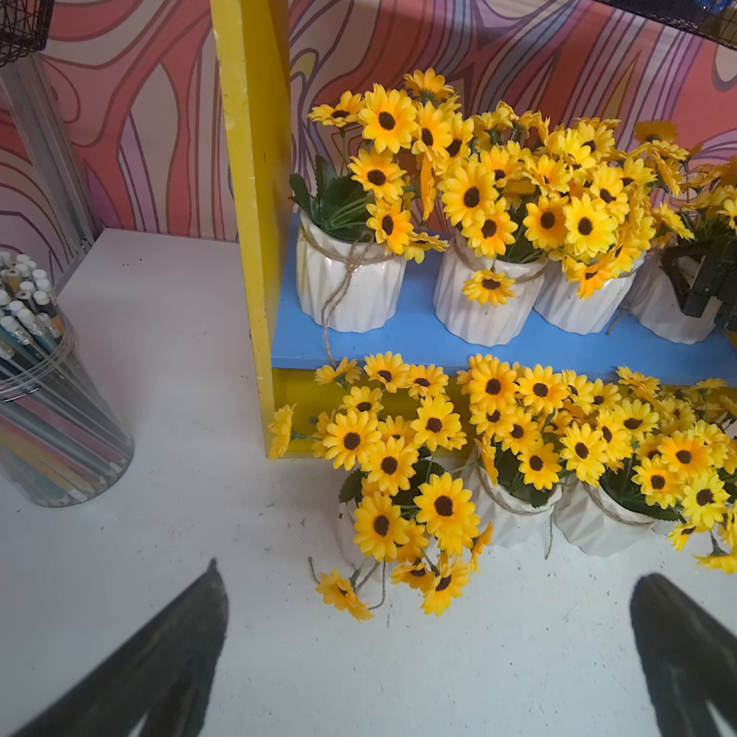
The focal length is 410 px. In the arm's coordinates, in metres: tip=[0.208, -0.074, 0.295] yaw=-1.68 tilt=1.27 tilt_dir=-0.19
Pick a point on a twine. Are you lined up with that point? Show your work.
Twine: at (352, 259)
Where the gripper would land if lowered vertically: below the picture
Offset right in the picture ≈ -0.036 m
Offset up in the picture ≈ 0.229 m
Picture right, in the arm's axes = (cos(yaw), sin(yaw)) = (cos(-1.68), sin(-1.68)) = (-0.109, -0.994)
Picture up, in the arm's axes = (-sin(yaw), cos(yaw)) = (0.994, -0.109)
Move = offset right × picture right + offset up × picture up = -0.036 × (-0.109, -0.994) + 0.229 × (0.994, -0.109) = (0.232, 0.011) m
New position = tip + move = (0.208, -0.074) + (0.232, 0.011) = (0.440, -0.063) m
Distance to move = √(0.232² + 0.011²) = 0.232 m
Lined up (within 0.02 m)? 0.232 ≥ 0.02, so no
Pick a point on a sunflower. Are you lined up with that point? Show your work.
Sunflower: at (446, 513)
Where the gripper would land if lowered vertically: below the picture
Offset right in the picture ≈ 0.046 m
Offset up in the picture ≈ 0.087 m
Picture right, in the arm's axes = (cos(yaw), sin(yaw)) = (cos(-1.68), sin(-1.68)) = (-0.109, -0.994)
Picture up, in the arm's axes = (-sin(yaw), cos(yaw)) = (0.994, -0.109)
Move = offset right × picture right + offset up × picture up = 0.046 × (-0.109, -0.994) + 0.087 × (0.994, -0.109) = (0.081, -0.055) m
New position = tip + move = (0.208, -0.074) + (0.081, -0.055) = (0.289, -0.129) m
Distance to move = √(0.081² + (-0.055)²) = 0.098 m
Lined up (within 0.02 m)? 0.098 ≥ 0.02, so no
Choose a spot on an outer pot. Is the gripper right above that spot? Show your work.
Outer pot: at (479, 323)
Where the gripper would land if lowered vertically: below the picture
Offset right in the picture ≈ 0.075 m
Offset up in the picture ≈ 0.241 m
Picture right, in the arm's axes = (cos(yaw), sin(yaw)) = (cos(-1.68), sin(-1.68)) = (-0.109, -0.994)
Picture up, in the arm's axes = (-sin(yaw), cos(yaw)) = (0.994, -0.109)
Move = offset right × picture right + offset up × picture up = 0.075 × (-0.109, -0.994) + 0.241 × (0.994, -0.109) = (0.231, -0.101) m
New position = tip + move = (0.208, -0.074) + (0.231, -0.101) = (0.439, -0.175) m
Distance to move = √(0.231² + (-0.101)²) = 0.252 m
Lined up (within 0.02 m)? 0.252 ≥ 0.02, so no
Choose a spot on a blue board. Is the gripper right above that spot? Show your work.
Blue board: at (413, 333)
Where the gripper would land if lowered vertically: below the picture
Offset right in the picture ≈ 0.024 m
Offset up in the picture ≈ 0.244 m
Picture right, in the arm's axes = (cos(yaw), sin(yaw)) = (cos(-1.68), sin(-1.68)) = (-0.109, -0.994)
Picture up, in the arm's axes = (-sin(yaw), cos(yaw)) = (0.994, -0.109)
Move = offset right × picture right + offset up × picture up = 0.024 × (-0.109, -0.994) + 0.244 × (0.994, -0.109) = (0.240, -0.050) m
New position = tip + move = (0.208, -0.074) + (0.240, -0.050) = (0.448, -0.124) m
Distance to move = √(0.240² + (-0.050)²) = 0.245 m
Lined up (within 0.02 m)? 0.245 ≥ 0.02, so no
